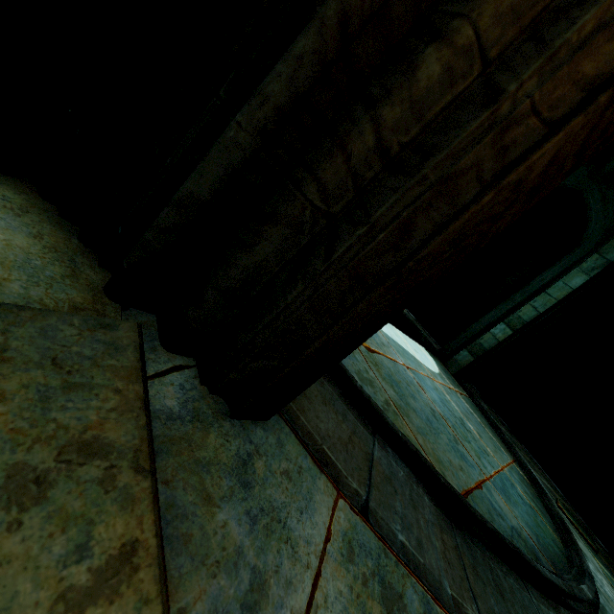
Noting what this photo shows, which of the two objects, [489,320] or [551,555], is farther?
[489,320]

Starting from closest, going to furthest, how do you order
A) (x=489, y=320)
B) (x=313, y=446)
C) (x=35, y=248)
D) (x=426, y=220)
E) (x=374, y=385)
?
(x=426, y=220), (x=35, y=248), (x=313, y=446), (x=374, y=385), (x=489, y=320)

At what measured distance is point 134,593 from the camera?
46 cm

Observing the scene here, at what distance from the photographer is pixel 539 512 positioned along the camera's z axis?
14.6ft

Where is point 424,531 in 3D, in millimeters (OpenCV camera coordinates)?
(588, 1126, 1537)

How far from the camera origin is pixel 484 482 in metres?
3.35

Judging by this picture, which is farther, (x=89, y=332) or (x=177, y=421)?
(x=177, y=421)

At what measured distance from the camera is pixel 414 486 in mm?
1809

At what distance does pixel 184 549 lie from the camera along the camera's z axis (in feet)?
2.29

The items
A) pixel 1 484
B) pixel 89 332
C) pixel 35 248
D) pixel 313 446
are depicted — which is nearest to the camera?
pixel 1 484

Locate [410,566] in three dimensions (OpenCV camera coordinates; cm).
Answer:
(42, 107, 126)

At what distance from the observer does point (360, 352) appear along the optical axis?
318cm

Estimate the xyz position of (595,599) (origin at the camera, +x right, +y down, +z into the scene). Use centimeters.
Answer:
(293, 297, 312)

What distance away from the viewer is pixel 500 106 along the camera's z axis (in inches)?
29.8

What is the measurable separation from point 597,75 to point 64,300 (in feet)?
4.87

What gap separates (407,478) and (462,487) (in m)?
1.27

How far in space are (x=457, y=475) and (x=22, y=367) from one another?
10.6ft

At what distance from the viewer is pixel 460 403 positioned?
606 cm

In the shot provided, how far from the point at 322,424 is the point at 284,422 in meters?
0.29

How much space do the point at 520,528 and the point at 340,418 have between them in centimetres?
297

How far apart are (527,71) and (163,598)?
129cm

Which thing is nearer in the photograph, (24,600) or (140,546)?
(24,600)

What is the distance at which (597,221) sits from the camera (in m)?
7.92
